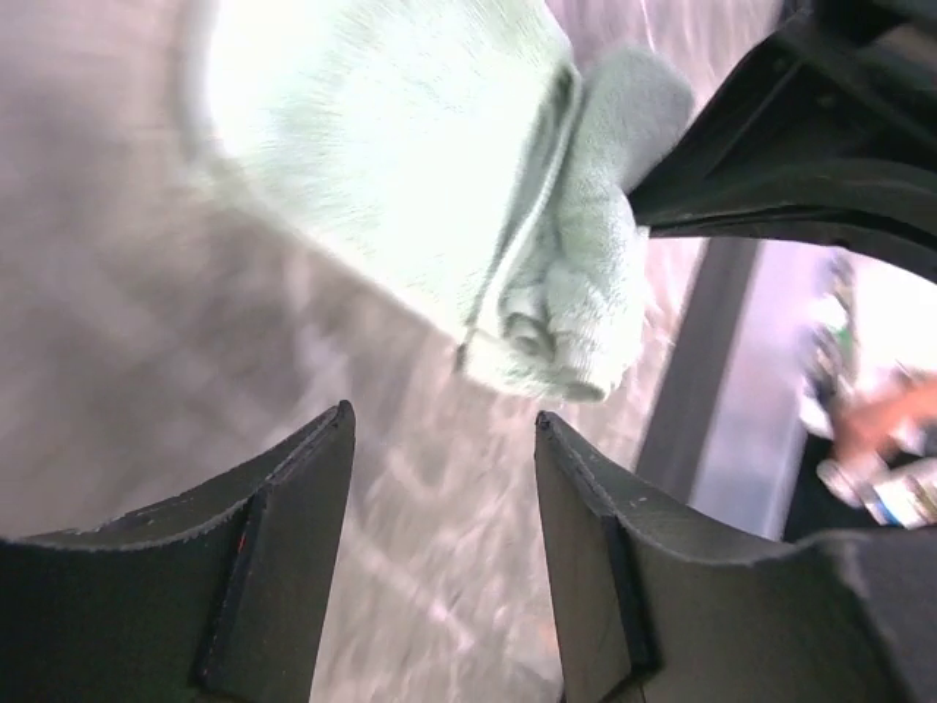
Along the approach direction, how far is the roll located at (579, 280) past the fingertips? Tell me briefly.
0.074 metres along the approach axis.
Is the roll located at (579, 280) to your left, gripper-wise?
Nope
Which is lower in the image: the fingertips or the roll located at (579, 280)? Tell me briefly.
The fingertips are lower in the image.
